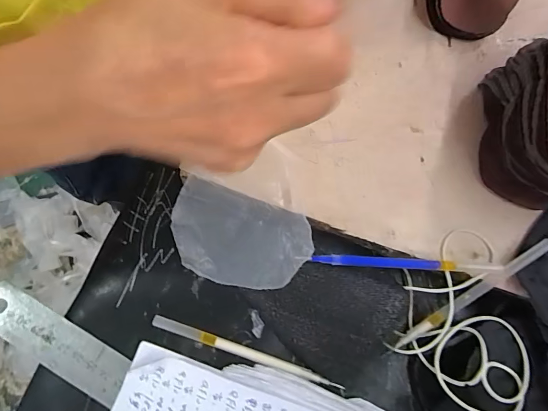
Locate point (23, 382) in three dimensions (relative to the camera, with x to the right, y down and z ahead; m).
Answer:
(-0.585, 0.411, 0.831)

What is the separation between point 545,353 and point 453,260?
0.072m

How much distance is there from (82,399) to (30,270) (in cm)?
82.1

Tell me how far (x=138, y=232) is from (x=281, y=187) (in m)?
0.098

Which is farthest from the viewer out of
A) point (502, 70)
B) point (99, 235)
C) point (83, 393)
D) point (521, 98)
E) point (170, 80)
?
point (99, 235)

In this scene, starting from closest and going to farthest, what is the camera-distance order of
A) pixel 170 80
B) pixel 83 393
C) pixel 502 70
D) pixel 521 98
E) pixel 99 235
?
pixel 170 80, pixel 83 393, pixel 521 98, pixel 502 70, pixel 99 235

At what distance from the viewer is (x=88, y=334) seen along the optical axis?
21.6cm

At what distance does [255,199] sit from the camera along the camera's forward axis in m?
0.229

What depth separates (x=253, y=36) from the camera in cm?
11.9

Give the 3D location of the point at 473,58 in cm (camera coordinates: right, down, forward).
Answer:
(14.8, -11.0, 28.0)

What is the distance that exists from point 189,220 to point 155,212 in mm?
29

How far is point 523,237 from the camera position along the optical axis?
24.5cm

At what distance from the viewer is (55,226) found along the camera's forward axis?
34.81 inches

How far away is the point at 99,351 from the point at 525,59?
1.050 feet

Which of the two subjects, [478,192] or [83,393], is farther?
[478,192]

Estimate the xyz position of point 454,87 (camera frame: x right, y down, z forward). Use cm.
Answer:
(13.0, -8.6, 27.1)

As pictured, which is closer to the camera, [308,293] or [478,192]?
[308,293]

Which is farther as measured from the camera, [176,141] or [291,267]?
[291,267]

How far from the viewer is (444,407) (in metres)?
0.223

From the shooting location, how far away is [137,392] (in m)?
0.210

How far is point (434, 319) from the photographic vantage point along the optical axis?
9.23 inches

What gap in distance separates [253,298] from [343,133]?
12.4 cm

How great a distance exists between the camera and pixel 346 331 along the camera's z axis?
8.60 inches
